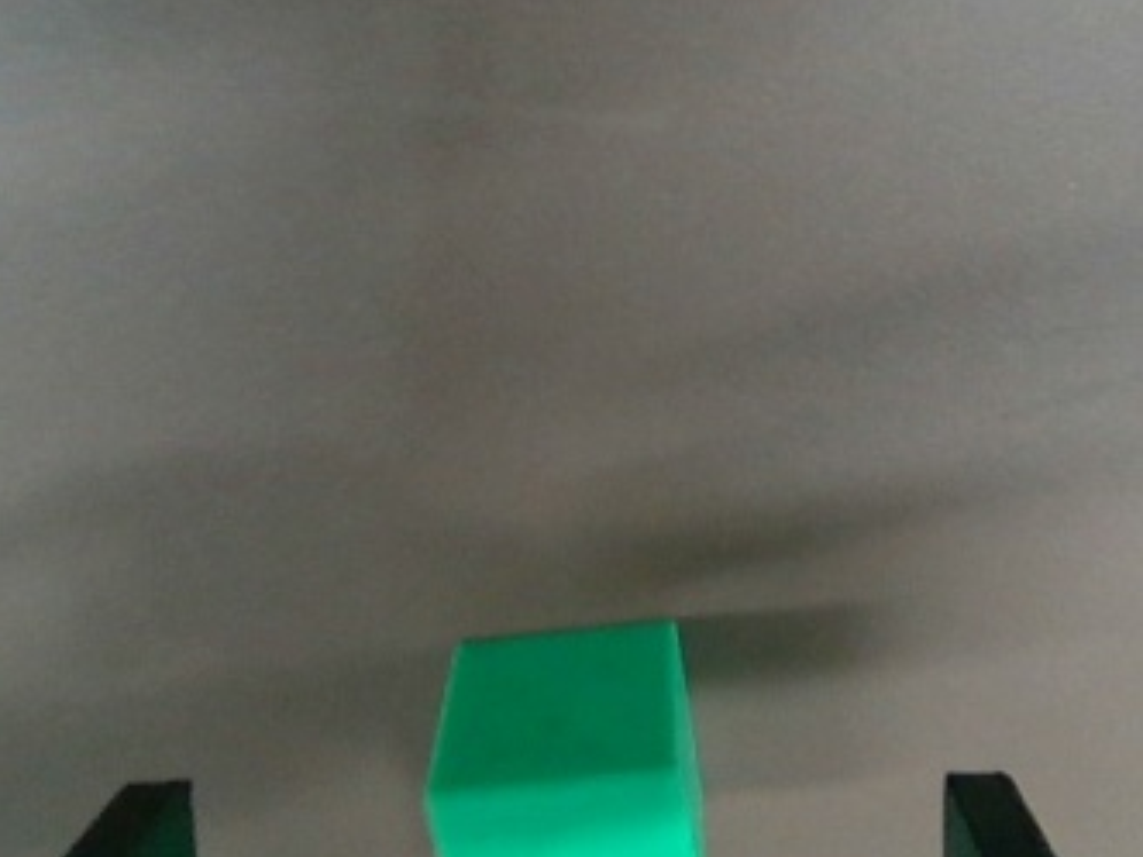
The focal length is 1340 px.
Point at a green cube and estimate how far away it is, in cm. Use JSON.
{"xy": [562, 772], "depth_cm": 17.8}
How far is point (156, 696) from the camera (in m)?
0.211
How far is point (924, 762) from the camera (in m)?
0.217
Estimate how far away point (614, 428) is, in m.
0.193
